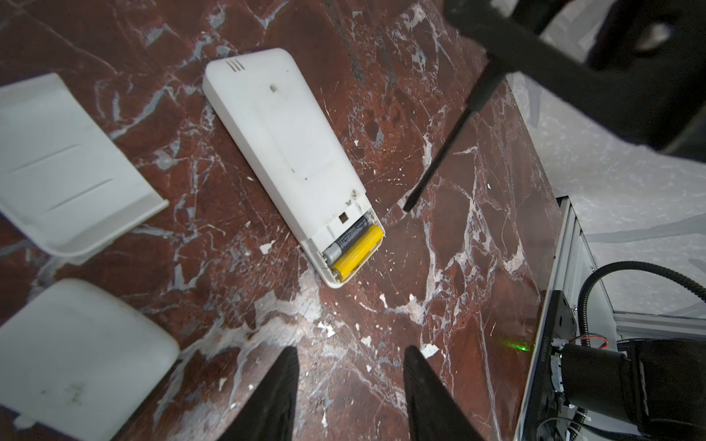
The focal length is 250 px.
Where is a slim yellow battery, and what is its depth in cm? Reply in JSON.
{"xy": [349, 261], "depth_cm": 14.5}
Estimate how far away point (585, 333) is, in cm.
32.5
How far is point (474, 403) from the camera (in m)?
0.217
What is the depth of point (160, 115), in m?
0.117
